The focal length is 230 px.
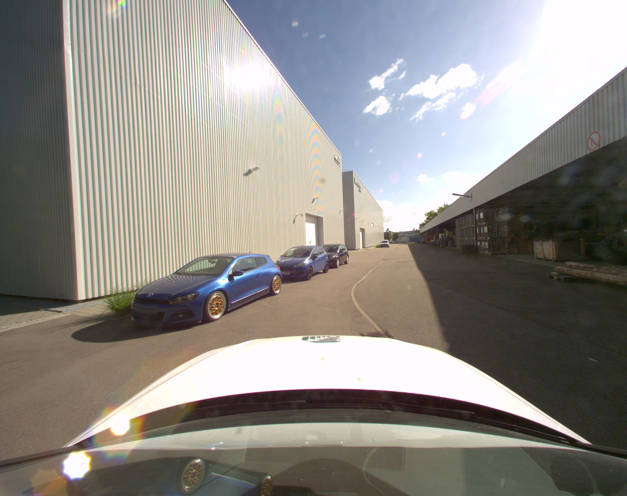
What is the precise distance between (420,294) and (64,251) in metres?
10.1

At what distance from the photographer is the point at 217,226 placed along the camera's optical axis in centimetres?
1157

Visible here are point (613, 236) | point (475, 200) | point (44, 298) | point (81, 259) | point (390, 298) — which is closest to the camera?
point (390, 298)

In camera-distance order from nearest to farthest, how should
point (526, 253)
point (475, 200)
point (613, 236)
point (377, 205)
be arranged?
point (613, 236), point (526, 253), point (475, 200), point (377, 205)

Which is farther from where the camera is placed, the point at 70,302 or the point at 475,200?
the point at 475,200

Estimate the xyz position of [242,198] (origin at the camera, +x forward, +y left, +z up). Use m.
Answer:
(13.41, 4.33, 2.71)

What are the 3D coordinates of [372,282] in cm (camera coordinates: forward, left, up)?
(903, -209, -136)

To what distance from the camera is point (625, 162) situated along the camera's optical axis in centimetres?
1289

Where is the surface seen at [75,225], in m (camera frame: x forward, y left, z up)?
(6.58, 6.81, 0.57)

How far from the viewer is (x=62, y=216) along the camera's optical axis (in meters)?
6.76

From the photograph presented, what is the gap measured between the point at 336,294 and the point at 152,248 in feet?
22.6

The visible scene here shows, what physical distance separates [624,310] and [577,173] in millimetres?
16692

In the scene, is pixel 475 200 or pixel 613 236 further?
pixel 475 200

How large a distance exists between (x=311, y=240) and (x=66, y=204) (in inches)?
757

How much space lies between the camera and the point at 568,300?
4.81m

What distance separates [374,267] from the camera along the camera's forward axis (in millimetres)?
14864

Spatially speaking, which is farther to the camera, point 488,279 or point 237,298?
point 488,279

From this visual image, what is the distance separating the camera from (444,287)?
677cm

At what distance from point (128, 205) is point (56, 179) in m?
1.75

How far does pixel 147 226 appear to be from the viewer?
8.45 metres

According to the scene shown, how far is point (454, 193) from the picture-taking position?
68.9 feet

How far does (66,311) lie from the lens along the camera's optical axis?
19.6 ft

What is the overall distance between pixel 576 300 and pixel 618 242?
23.9 feet
